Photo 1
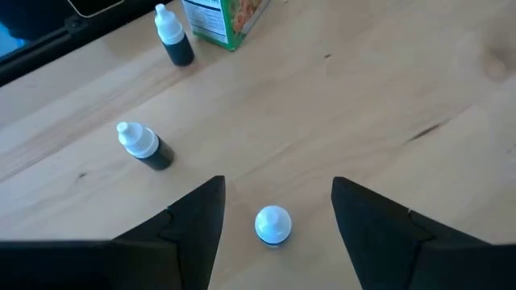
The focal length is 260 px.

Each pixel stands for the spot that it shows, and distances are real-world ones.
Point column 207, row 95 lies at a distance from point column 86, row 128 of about 3.7 inches.
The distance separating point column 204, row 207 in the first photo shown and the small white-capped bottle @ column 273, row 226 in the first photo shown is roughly 2.9 inches.
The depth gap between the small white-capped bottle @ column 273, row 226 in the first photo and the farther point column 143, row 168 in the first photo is 1.5 inches.
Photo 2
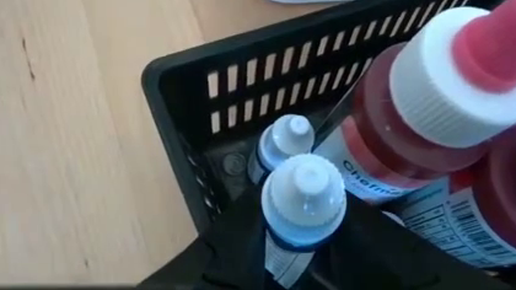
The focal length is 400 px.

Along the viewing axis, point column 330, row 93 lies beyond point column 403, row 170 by 3.0 inches.
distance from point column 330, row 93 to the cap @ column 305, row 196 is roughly 4.0 inches
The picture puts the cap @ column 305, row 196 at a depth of 3.0 inches.
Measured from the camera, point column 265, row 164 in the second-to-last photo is 6.8 inches away.
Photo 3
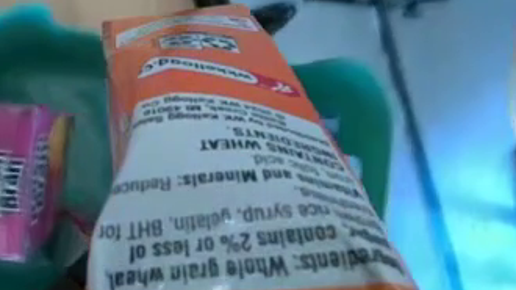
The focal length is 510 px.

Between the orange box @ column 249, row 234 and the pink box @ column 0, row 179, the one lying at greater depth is the pink box.
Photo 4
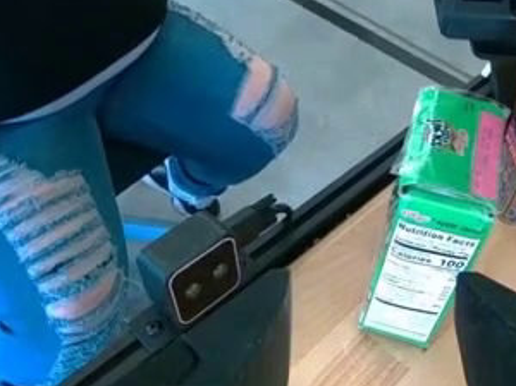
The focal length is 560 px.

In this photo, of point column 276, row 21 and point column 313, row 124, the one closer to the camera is point column 313, row 124.
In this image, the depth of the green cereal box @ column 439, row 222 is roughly 8.8 inches.
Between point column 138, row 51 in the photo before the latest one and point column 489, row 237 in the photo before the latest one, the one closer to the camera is point column 138, row 51 in the photo before the latest one.
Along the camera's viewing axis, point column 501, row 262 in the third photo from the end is 4.0 inches out.
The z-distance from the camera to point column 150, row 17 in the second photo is 7.2 inches.
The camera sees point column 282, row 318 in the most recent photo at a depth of 3.5 inches.
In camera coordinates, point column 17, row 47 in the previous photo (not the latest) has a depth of 12.6 inches.
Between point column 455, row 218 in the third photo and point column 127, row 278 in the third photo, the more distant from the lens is point column 455, row 218 in the third photo.
